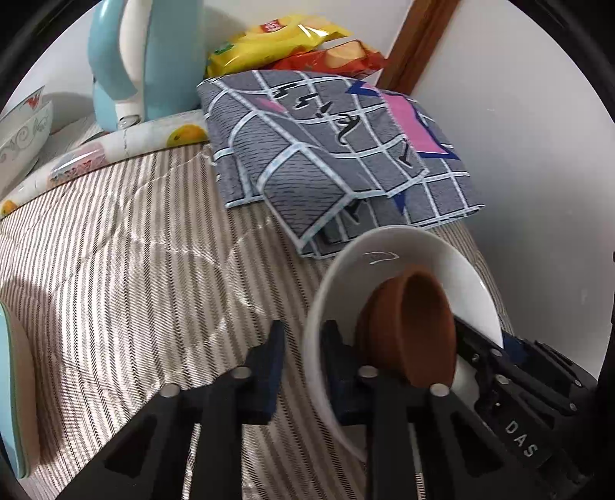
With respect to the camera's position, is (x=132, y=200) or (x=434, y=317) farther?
(x=132, y=200)

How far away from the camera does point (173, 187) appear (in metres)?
0.162

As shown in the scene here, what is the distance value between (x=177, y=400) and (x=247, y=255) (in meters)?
0.107

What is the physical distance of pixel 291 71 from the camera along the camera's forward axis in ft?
0.538

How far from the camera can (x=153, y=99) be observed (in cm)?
15.2

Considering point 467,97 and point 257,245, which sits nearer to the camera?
point 257,245

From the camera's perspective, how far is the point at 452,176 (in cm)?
20.5

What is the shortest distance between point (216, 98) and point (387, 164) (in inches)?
6.04

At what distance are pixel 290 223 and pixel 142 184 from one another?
14.3 cm

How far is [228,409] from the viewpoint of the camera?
0.055m

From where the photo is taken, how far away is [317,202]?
114mm

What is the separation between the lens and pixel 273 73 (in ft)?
0.522

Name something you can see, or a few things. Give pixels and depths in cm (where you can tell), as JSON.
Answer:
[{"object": "brown clay bowl", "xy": [419, 327], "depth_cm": 12.1}, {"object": "white bowl", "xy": [404, 262]}, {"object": "patterned bowl", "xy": [23, 131]}, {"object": "blue kettle", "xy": [127, 58]}, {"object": "wall", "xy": [519, 154]}, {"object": "light-blue dish", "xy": [12, 385]}]

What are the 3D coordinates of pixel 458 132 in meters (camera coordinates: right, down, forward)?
(0.272, -0.237, 0.299)

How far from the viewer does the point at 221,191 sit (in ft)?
0.541

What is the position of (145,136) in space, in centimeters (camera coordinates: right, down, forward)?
(-14.2, -11.7, 15.2)

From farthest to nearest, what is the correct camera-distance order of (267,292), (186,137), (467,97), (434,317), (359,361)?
(467,97), (186,137), (267,292), (434,317), (359,361)

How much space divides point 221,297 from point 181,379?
0.181 ft
